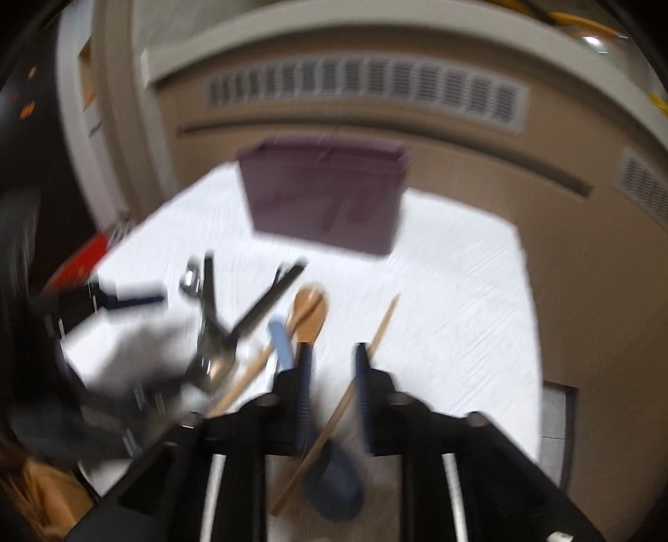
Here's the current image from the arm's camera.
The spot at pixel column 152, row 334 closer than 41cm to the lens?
yes
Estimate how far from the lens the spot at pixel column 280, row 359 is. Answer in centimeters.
18
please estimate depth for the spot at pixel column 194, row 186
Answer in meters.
0.44
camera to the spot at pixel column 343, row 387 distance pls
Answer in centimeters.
18
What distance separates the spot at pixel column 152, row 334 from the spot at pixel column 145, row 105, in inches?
24
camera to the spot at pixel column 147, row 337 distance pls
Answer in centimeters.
21
